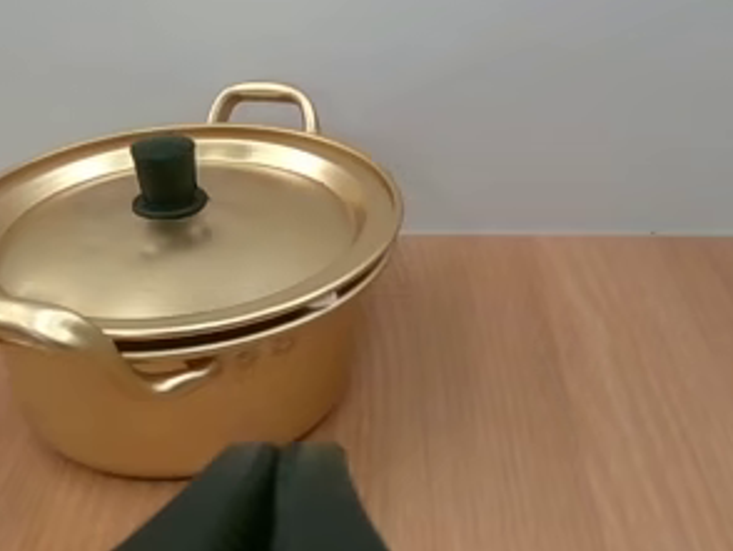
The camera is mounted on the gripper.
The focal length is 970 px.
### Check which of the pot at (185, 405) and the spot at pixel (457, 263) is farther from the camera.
the spot at pixel (457, 263)

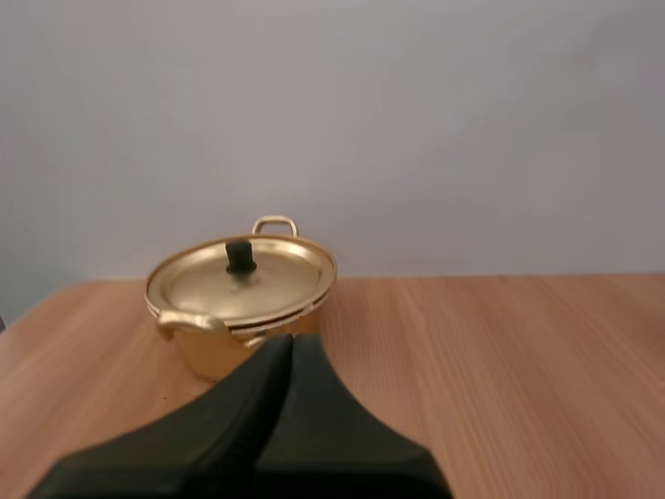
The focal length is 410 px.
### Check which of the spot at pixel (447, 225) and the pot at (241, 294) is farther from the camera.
the spot at pixel (447, 225)

